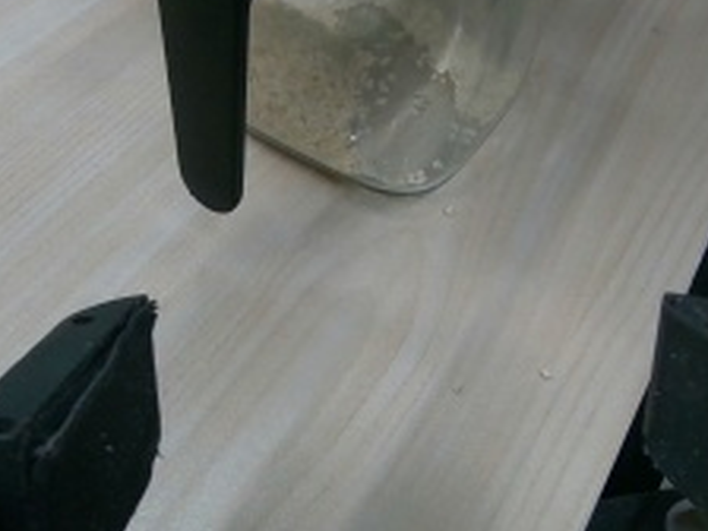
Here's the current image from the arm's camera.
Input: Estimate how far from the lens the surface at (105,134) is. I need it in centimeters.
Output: 18.5 centimeters
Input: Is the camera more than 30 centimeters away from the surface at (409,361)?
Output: No
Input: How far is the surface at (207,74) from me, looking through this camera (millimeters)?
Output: 124 millimeters
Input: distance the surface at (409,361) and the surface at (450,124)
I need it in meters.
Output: 0.072 meters
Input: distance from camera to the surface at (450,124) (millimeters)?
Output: 188 millimeters
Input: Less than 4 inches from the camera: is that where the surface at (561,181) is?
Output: No
